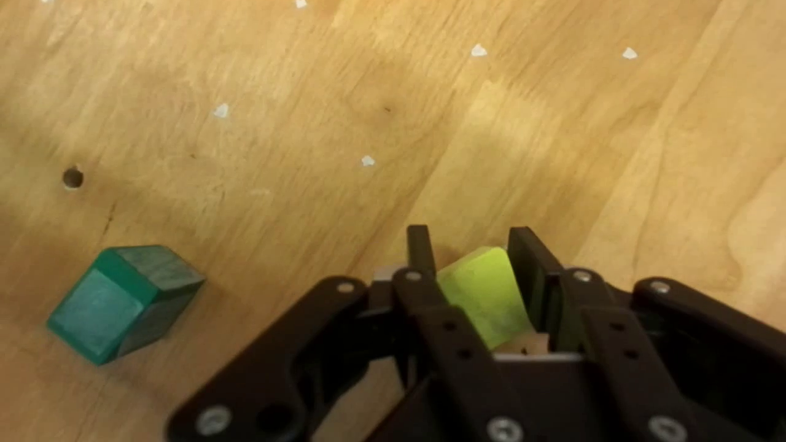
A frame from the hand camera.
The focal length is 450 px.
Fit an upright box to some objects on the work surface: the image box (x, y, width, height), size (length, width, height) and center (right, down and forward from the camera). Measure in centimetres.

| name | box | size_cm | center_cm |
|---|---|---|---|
| green block | [47, 245, 157, 120] | [4.0, 3.0, 4.0] | [-10.5, 3.2, 18.8] |

